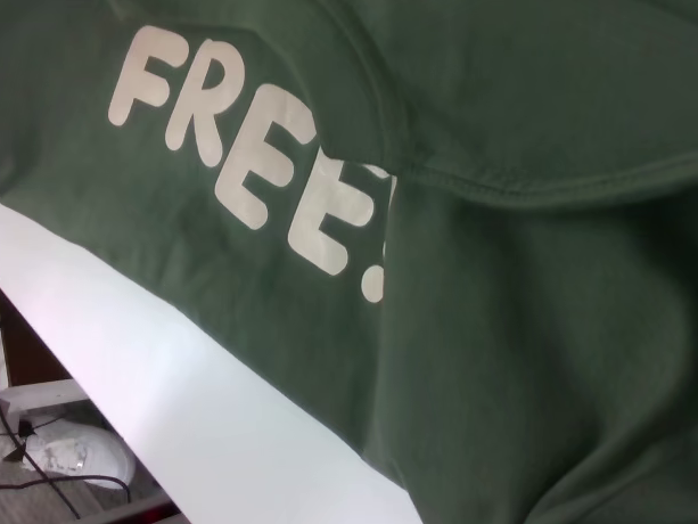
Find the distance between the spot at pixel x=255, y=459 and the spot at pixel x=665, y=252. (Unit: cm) 17.2
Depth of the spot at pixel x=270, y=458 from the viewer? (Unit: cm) 27.6
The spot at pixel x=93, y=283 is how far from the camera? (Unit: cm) 33.7
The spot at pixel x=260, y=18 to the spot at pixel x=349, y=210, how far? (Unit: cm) 8.9
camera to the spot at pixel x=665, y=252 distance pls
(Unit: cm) 20.4
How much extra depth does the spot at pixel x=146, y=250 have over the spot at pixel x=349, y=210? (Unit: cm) 5.1
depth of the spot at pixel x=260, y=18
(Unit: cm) 28.1
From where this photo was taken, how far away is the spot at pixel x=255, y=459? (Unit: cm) 28.0
